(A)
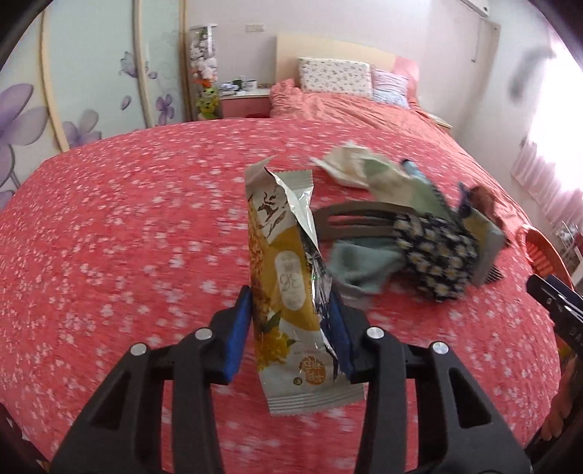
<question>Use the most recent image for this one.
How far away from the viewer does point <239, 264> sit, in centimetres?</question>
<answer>About 17.3 centimeters</answer>
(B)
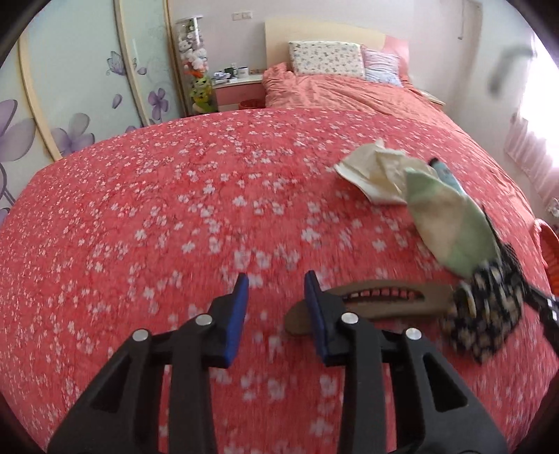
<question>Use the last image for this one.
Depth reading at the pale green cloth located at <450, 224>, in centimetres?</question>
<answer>About 13.4 centimeters</answer>
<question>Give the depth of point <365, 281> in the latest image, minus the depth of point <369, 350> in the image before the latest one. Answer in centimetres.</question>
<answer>5.3 centimeters</answer>
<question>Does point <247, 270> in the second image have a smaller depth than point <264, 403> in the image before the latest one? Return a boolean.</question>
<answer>False</answer>
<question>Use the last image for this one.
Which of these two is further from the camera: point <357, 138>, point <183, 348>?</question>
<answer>Point <357, 138></answer>
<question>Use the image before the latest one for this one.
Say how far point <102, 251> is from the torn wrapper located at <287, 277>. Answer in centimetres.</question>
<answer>About 19.7 centimeters</answer>
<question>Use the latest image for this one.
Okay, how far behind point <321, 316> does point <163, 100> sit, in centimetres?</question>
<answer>About 129.8 centimeters</answer>
